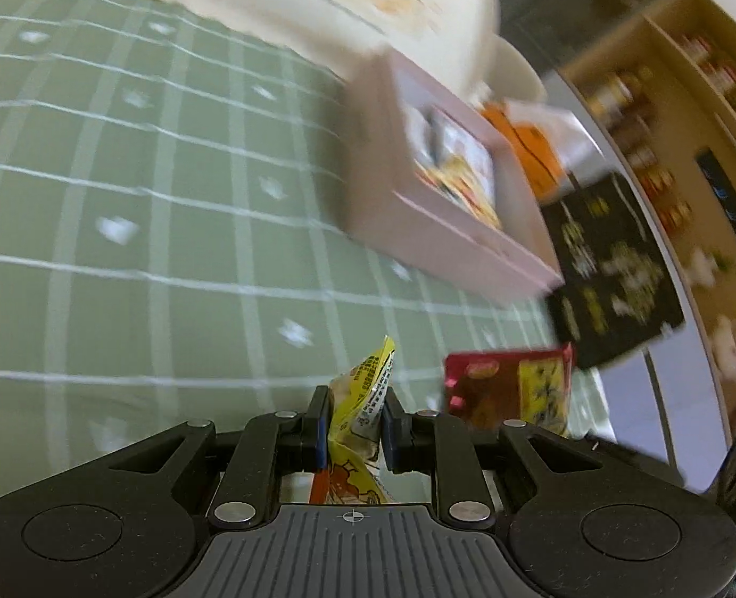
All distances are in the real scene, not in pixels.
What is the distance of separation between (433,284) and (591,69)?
1.458 m

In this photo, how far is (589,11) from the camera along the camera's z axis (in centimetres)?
109.8

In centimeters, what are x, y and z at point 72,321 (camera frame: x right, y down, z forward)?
(-12.2, 0.9, 13.2)

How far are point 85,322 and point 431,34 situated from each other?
17.01 inches

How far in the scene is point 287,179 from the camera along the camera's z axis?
0.836 feet

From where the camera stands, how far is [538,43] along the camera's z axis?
4.191ft

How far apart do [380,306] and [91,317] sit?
176 mm

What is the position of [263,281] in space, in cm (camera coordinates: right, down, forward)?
(-5.6, -1.0, 20.9)

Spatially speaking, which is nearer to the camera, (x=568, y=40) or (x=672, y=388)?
(x=672, y=388)

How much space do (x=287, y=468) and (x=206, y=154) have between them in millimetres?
195

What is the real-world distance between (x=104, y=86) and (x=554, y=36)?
5.496 feet

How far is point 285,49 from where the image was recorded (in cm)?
32.6

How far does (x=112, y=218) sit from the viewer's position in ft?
0.532

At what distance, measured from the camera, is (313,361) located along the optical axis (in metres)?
0.209

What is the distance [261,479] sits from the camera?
6.9cm

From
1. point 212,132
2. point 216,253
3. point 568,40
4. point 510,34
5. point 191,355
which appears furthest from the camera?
point 510,34

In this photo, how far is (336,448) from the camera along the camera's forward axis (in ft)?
0.379

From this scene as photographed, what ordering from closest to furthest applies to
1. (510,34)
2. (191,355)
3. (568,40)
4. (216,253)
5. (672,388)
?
(191,355) < (216,253) < (672,388) < (568,40) < (510,34)

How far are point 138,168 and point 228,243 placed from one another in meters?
0.067

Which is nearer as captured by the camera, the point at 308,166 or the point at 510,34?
the point at 308,166

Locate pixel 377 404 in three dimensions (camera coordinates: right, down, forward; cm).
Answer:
(0.3, 3.3, 12.4)

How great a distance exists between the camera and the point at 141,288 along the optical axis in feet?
0.527

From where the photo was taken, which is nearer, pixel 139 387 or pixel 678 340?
pixel 139 387
